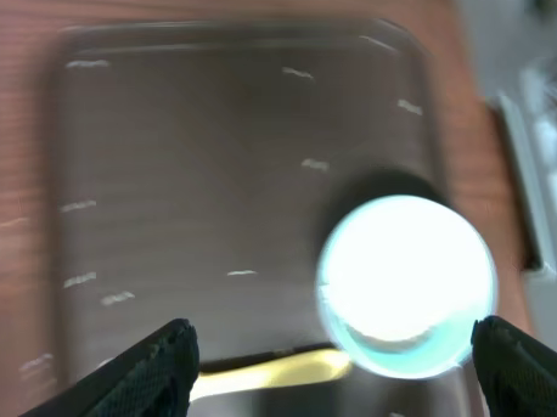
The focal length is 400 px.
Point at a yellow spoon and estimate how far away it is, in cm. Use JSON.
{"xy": [275, 368], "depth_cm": 27.8}
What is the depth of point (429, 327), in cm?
29.8
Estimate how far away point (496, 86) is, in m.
0.331
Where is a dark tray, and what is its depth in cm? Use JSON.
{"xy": [185, 162], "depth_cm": 29.3}
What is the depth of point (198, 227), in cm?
28.8
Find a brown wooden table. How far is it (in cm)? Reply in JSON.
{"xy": [463, 52], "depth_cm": 35.6}
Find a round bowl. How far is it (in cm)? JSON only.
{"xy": [403, 288], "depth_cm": 30.0}
